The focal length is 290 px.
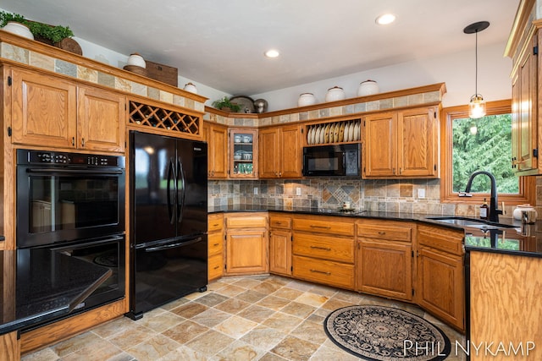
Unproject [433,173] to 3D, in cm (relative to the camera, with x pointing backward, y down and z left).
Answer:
(-308, -7, -174)

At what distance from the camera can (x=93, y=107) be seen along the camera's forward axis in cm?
249

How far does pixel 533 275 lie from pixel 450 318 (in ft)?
4.06

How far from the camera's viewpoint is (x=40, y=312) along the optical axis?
2.53ft

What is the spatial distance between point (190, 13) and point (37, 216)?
79.9 inches

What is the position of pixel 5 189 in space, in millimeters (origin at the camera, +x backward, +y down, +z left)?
(-2018, 65, 1861)

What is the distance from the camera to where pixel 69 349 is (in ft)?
7.25

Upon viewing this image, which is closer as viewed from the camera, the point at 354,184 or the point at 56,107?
the point at 56,107

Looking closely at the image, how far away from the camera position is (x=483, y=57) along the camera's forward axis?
10.3ft

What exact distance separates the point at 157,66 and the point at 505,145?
12.7 ft

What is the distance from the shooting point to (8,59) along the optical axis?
2.01m

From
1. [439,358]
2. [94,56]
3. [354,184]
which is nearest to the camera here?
[439,358]

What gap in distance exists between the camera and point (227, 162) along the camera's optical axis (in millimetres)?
4207

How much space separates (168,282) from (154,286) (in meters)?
0.17

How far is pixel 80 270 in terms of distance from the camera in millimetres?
1112

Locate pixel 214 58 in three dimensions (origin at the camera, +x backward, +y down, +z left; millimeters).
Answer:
(-3383, -1433, 662)

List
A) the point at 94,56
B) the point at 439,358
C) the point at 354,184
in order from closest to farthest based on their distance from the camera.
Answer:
1. the point at 439,358
2. the point at 94,56
3. the point at 354,184

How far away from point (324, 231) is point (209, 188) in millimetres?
1835

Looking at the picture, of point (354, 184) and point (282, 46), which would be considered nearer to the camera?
point (282, 46)

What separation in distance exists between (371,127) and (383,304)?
1.99 metres

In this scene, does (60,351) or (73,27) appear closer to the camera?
(60,351)

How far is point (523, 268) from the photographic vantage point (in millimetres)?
1505

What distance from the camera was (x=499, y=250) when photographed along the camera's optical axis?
5.05 feet
